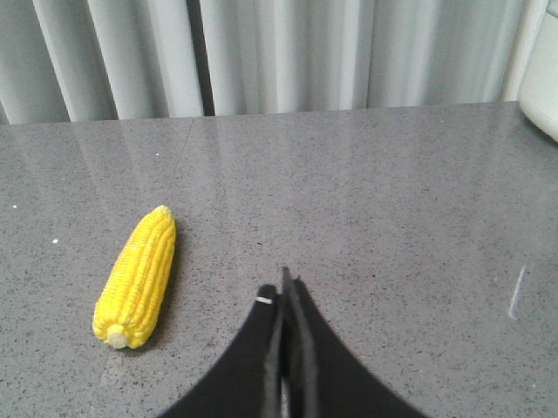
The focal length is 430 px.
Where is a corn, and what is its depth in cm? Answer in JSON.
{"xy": [128, 304], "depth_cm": 34.4}
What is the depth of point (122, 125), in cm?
74.8
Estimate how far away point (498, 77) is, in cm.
74.5
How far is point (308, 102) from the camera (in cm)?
78.6
